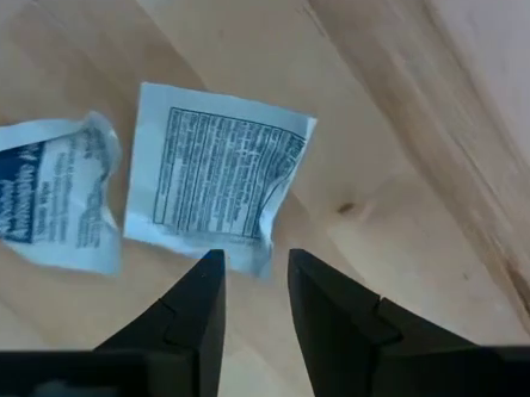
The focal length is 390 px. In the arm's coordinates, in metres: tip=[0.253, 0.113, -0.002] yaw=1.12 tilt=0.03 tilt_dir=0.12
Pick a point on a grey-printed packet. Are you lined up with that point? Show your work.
Grey-printed packet: at (248, 249)
Going straight down, the gripper lands at: (263, 253)
Gap right in the picture ≈ -0.004 m
Gap up in the picture ≈ 0.002 m
Picture right, in the arm's axes = (cos(yaw), sin(yaw)) = (cos(1.12), sin(1.12)) = (0.436, 0.900)
Picture up, in the arm's axes = (-sin(yaw), cos(yaw)) = (-0.900, 0.436)
Move = gap right * picture right + gap up * picture up = -0.004 * (0.436, 0.900) + 0.002 * (-0.900, 0.436) = (-0.004, -0.003) m
New position = tip + move = (0.253, 0.113) + (-0.004, -0.003) = (0.249, 0.110) m
Distance to move = sqrt((-0.004)^2 + (-0.003)^2) = 0.005 m
Lined up (within 0.02 m)? 0.005 < 0.02, so yes
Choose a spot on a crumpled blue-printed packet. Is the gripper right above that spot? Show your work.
Crumpled blue-printed packet: at (34, 196)
Going straight down, the gripper lands at: (263, 253)
Gap right in the picture ≈ -0.062 m
Gap up in the picture ≈ 0.021 m
Picture right, in the arm's axes = (cos(yaw), sin(yaw)) = (cos(1.12), sin(1.12)) = (0.436, 0.900)
Picture up, in the arm's axes = (-sin(yaw), cos(yaw)) = (-0.900, 0.436)
Move = gap right * picture right + gap up * picture up = -0.062 * (0.436, 0.900) + 0.021 * (-0.900, 0.436) = (-0.046, -0.047) m
New position = tip + move = (0.253, 0.113) + (-0.046, -0.047) = (0.207, 0.066) m
Distance to move = sqrt((-0.046)^2 + (-0.047)^2) = 0.066 m
Lined up (within 0.02 m)? 0.066 >= 0.02, so no
